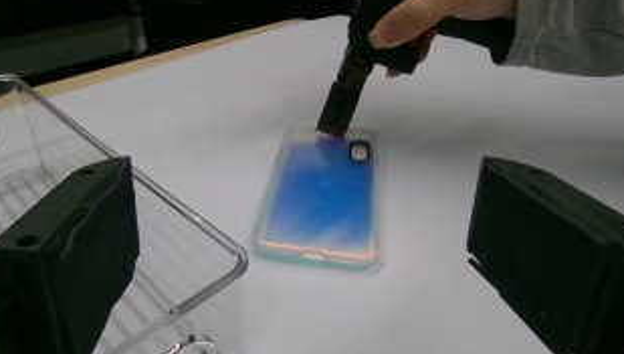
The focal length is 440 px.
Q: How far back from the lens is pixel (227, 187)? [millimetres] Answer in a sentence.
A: Seen from the camera, pixel (227, 187) lies at a depth of 313 mm.
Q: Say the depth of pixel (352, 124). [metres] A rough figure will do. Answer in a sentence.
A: Seen from the camera, pixel (352, 124) lies at a depth of 0.41 m.
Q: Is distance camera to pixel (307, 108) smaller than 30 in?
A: Yes.
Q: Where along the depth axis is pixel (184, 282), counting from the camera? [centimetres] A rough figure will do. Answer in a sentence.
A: Pixel (184, 282) has a depth from the camera of 19 cm.
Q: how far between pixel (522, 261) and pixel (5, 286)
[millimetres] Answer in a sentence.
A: The Euclidean distance from pixel (522, 261) to pixel (5, 286) measures 92 mm.
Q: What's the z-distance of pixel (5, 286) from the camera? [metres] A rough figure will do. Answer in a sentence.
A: The range from the camera to pixel (5, 286) is 0.06 m.
